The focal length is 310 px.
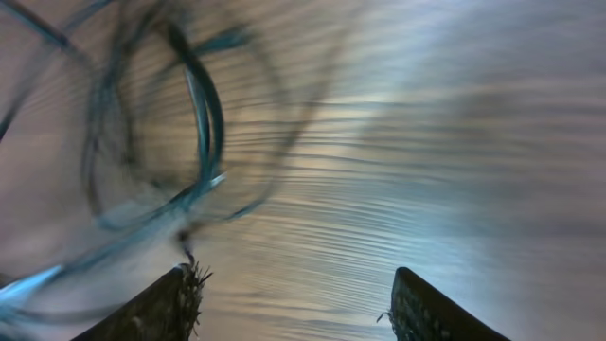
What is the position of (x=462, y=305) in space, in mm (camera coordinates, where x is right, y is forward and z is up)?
(105, 198, -89)

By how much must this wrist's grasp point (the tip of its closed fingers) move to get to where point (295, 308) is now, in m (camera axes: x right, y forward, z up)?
(-0.004, 0.171, -0.086)

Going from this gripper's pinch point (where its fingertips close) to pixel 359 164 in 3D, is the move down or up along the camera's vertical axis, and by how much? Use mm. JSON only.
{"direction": "up", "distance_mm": 38}

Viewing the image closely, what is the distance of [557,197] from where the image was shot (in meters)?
0.157

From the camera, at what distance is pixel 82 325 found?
48.2 cm

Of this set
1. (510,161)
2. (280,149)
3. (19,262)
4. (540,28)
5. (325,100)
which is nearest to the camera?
(540,28)

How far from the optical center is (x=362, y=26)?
0.565 feet

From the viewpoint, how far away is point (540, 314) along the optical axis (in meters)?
0.179

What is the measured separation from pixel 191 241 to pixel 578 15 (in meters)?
0.313

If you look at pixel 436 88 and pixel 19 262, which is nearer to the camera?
pixel 436 88

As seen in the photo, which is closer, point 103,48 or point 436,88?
point 436,88

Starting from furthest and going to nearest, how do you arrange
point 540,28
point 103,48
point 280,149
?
point 103,48 → point 280,149 → point 540,28

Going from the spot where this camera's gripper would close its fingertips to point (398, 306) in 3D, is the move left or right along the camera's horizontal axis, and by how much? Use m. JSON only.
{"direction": "right", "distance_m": 0.029}

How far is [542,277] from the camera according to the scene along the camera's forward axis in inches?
6.76

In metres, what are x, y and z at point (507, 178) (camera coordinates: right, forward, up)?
(0.112, 0.164, -0.005)

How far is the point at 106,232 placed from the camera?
368mm

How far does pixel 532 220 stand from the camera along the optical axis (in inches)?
6.49

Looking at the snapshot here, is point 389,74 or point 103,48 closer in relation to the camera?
point 389,74

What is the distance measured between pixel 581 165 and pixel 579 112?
0.086 ft

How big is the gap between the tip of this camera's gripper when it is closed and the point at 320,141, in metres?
0.124

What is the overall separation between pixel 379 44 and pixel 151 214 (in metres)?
0.272

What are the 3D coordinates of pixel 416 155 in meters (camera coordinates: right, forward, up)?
(0.069, 0.181, 0.008)

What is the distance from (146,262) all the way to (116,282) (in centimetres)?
8.9

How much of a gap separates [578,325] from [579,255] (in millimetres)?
45

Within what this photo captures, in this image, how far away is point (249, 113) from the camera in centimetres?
22.4

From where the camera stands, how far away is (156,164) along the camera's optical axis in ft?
0.941

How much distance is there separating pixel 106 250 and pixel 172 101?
9.64 inches
